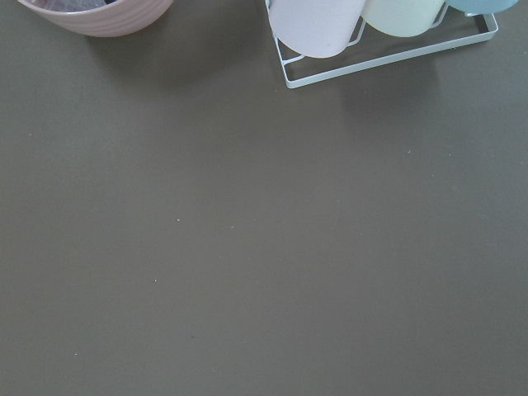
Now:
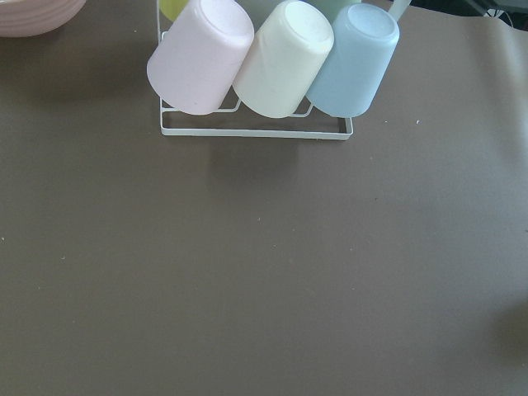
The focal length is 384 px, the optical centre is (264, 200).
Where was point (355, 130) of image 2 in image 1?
[499, 25]
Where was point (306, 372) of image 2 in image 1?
[495, 298]
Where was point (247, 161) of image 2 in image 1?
[382, 92]
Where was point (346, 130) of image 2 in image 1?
[487, 28]
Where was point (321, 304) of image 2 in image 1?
[498, 227]
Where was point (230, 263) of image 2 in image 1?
[389, 202]
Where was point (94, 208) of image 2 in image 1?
[246, 176]
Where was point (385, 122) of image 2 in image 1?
out of view
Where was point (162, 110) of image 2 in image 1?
[283, 63]
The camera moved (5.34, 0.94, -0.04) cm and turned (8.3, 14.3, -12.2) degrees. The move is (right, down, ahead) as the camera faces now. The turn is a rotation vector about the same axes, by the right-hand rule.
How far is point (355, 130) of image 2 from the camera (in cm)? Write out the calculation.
Match in image 1: (499, 25)
Lens distortion: small
Corrected for the turn = (499, 25) rotated by (-8.3, -14.3, 12.2) degrees = (397, 139)
Disparity in x = 397 - 355 = 42 px
Pixels from centre = 397 - 264 = 133 px
Depth = (focal length * move right - pixels from centre * move ahead) / disparity = (384 * 5.34 - 133 * (-0.04)) / 42 = (2050.56 - (-5.32)) / 42 = 2055.88 / 42 = 48.9 cm
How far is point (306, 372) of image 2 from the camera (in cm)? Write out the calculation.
Match in image 1: (495, 298)
Lens distortion: small
Corrected for the turn = (495, 298) rotated by (-8.3, -14.3, 12.2) degrees = (359, 382)
Disparity in x = 359 - 306 = 53 px
Pixels from centre = 359 - 264 = 95 px
Depth = (focal length * move right - pixels from centre * move ahead) / disparity = (384 * 5.34 - 95 * (-0.04)) / 53 = (2050.56 - (-3.8)) / 53 = 2054.36 / 53 = 38.8 cm
